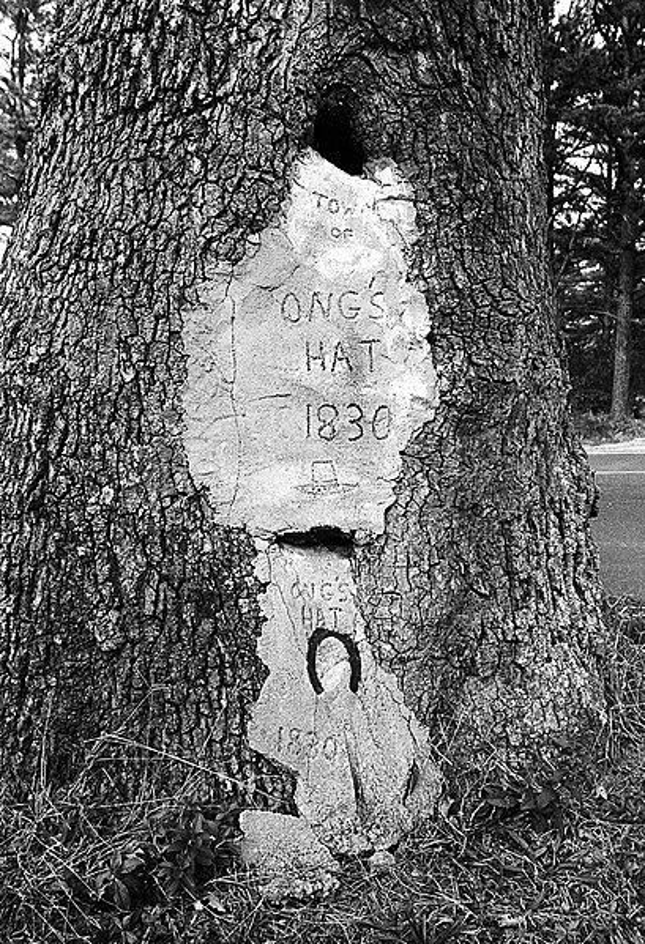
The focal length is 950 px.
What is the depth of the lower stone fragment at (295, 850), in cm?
203.9
